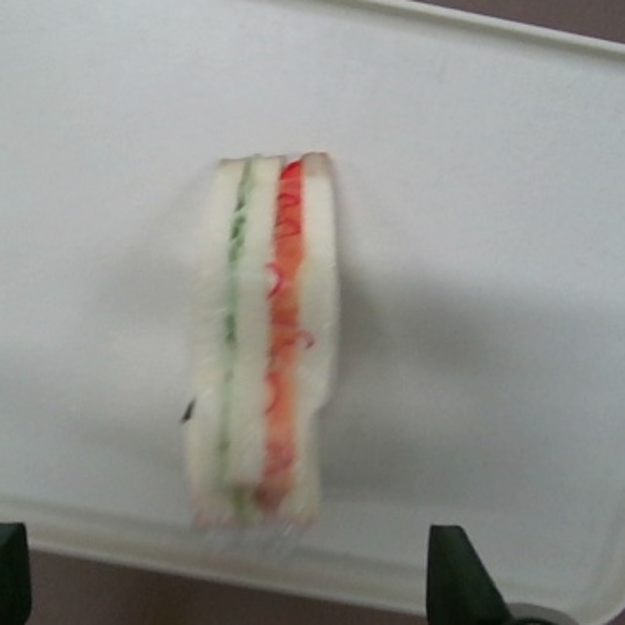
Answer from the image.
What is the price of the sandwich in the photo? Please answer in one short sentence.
The price of the sandwich cannot be determined from the photo.
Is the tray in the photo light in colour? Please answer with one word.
Yes
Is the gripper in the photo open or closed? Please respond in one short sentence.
The gripper is open.
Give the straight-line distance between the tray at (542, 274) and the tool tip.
0.193 meters
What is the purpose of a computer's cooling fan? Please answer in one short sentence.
A cooling fan moves air to carry heat away from the computer's components.
